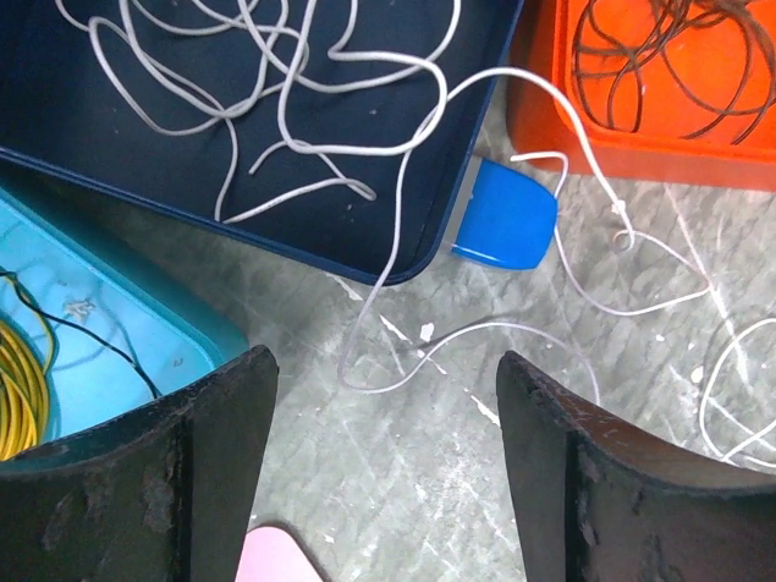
If the blue eraser were moved farther out on its current side of the gripper, which way would it go in the image, right or left? Answer: Right
Suppose the image is cut down the middle and the two halves trade places. Would the blue eraser then sit in the right-hand half? Answer: No
